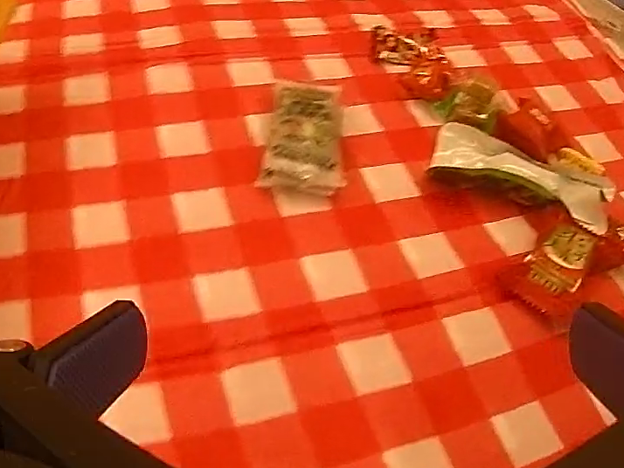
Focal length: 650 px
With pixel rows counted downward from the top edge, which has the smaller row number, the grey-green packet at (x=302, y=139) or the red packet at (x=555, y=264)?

The grey-green packet.

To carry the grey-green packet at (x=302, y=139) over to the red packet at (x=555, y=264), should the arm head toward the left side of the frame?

No.

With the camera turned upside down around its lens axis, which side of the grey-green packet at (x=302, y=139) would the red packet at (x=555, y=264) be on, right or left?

Left.

